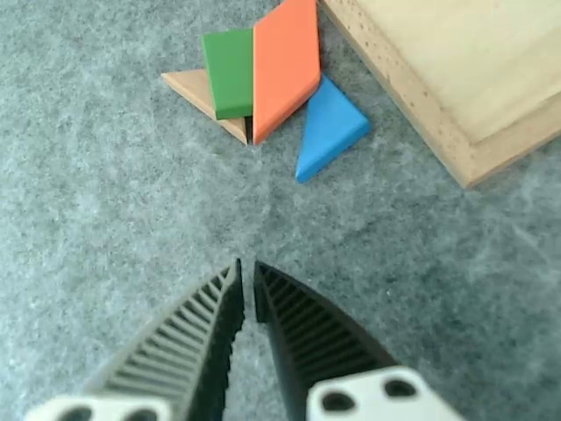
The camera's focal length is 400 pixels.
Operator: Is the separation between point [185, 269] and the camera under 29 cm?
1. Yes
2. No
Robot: 1
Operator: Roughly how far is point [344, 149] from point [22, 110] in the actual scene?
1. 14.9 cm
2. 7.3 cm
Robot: 1
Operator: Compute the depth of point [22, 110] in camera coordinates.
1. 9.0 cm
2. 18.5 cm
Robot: 2
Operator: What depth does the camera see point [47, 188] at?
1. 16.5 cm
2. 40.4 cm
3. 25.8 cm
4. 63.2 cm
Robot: 1
